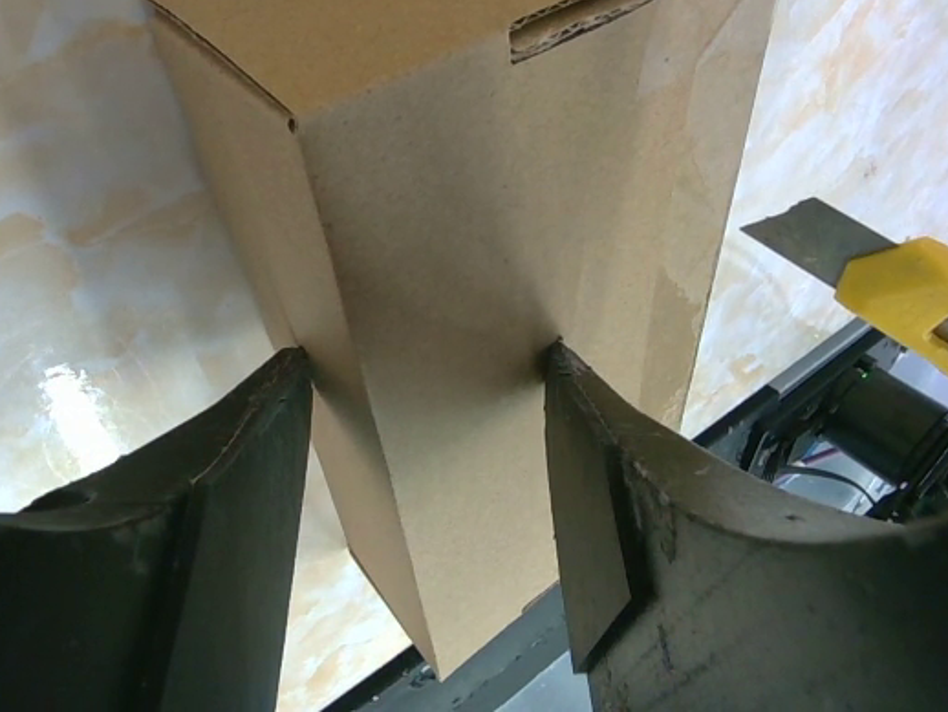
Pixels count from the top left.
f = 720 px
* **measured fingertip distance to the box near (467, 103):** 7.1 cm
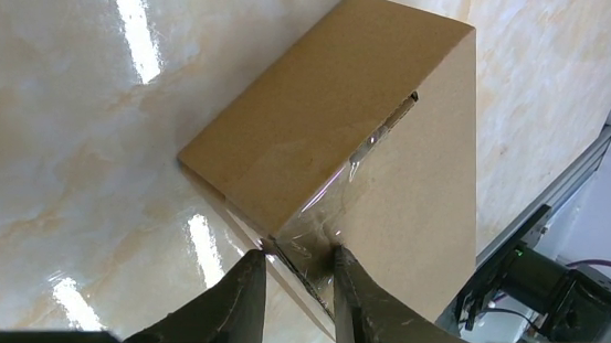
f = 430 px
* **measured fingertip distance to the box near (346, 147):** 4.7 cm
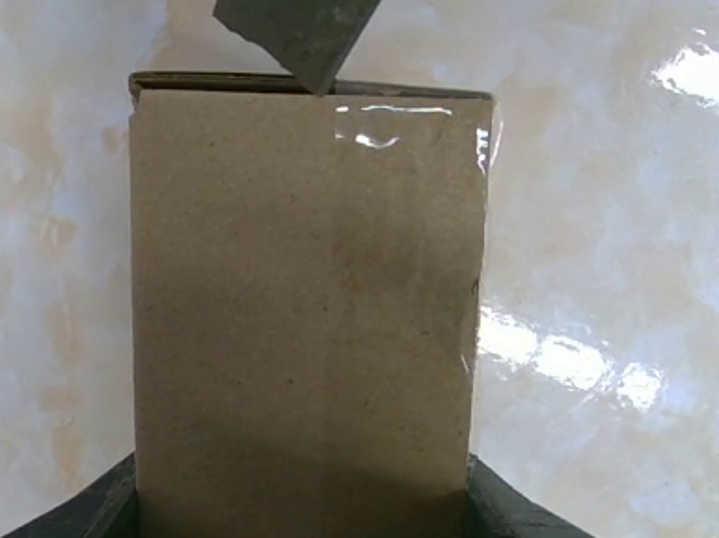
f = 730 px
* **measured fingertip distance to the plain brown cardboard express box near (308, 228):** 6.1 cm
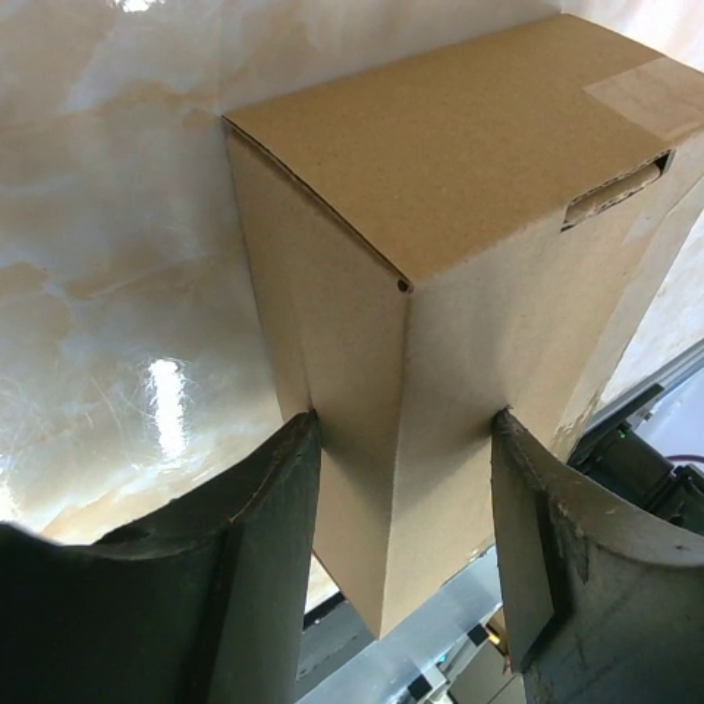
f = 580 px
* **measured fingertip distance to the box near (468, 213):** 7.7 cm
